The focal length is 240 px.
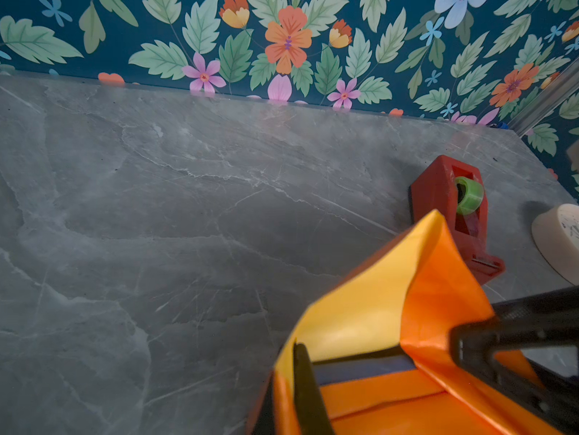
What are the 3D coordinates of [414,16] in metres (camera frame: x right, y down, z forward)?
(0.196, -0.293, 0.376)

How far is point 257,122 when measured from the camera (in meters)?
0.37

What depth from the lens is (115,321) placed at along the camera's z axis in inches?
7.95

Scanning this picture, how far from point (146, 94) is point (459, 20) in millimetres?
502

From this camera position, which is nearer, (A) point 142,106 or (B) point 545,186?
(A) point 142,106

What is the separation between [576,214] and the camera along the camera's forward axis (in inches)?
14.63

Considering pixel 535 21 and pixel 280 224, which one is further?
pixel 535 21

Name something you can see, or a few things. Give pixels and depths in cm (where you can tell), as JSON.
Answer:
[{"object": "red tape dispenser", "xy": [446, 196], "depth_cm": 28.1}, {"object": "gift box", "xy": [363, 367]}]

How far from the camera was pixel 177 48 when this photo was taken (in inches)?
13.97

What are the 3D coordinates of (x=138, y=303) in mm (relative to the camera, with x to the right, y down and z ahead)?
(-131, 69, 212)

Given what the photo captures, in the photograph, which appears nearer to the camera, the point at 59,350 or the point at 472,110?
the point at 59,350

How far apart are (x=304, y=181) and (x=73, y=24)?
1.140 feet

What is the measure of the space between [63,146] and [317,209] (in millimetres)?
297

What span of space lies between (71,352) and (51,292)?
0.168 feet

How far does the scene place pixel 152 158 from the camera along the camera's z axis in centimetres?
29.4

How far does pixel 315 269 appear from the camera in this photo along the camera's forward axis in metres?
0.26

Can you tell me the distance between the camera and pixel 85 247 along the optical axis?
0.23m

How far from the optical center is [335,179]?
0.34m
